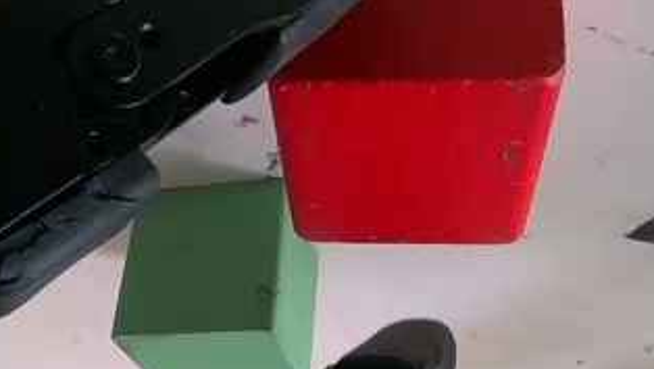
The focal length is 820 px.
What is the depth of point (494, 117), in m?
0.131
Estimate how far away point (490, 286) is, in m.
0.268
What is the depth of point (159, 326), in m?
0.217
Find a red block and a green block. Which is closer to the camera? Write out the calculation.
Red block: at (430, 76), depth: about 12.7 cm
Green block: at (211, 282), depth: about 21.9 cm
Compare the depths: 12.7 < 21.9
Answer: red block
